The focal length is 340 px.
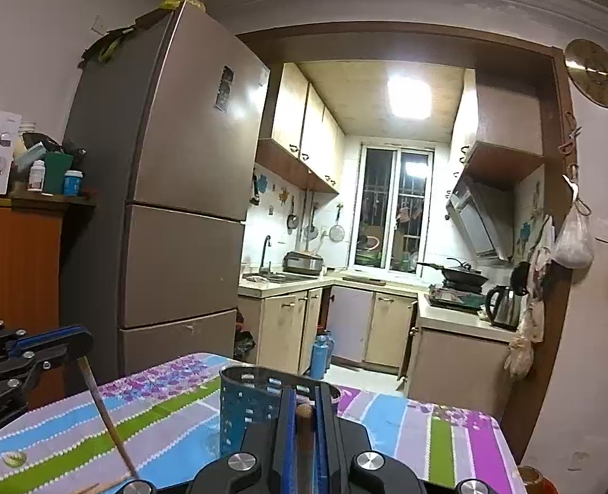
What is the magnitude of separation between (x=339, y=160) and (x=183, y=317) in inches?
106.29

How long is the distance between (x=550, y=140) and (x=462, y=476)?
148.1 cm

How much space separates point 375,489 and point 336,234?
3.505 meters

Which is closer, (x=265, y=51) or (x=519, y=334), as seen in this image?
(x=519, y=334)

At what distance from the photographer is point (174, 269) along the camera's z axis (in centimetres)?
99.8

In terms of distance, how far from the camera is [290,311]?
2100 mm

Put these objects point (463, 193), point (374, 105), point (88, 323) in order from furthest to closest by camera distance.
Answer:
point (374, 105), point (463, 193), point (88, 323)

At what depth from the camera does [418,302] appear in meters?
2.068

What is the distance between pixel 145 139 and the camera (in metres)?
0.838

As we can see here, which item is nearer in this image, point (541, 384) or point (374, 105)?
point (541, 384)

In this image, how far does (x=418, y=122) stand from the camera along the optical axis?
2.876 m

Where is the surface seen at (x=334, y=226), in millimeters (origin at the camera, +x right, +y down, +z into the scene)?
(318, -213, 3558)

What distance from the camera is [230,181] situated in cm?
121.6

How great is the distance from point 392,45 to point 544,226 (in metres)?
1.067

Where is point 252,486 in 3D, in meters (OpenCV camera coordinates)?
(-0.012, 0.056, 0.065)

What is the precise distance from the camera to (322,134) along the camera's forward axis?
280.7cm

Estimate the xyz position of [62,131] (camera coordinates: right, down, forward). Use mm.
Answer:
(-970, -522, 1086)

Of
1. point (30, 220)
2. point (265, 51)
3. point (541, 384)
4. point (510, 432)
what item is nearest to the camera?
point (30, 220)

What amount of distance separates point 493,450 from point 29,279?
1.198 meters

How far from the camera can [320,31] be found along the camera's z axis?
4.603 feet

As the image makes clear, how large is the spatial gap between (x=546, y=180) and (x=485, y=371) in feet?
3.083

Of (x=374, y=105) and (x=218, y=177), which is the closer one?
(x=218, y=177)

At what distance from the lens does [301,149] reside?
7.885ft
